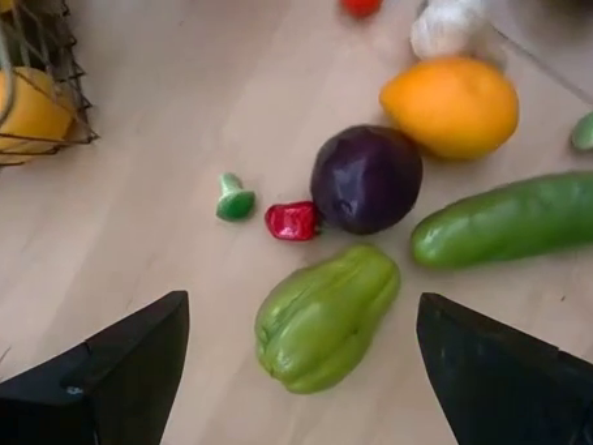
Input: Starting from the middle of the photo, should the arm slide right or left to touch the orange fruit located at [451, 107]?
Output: right
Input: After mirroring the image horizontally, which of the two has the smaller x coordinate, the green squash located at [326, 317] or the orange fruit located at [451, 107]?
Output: the orange fruit
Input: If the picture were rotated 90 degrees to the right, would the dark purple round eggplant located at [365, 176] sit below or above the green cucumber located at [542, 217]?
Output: above
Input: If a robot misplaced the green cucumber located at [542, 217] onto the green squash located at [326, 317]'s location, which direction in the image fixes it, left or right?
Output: right
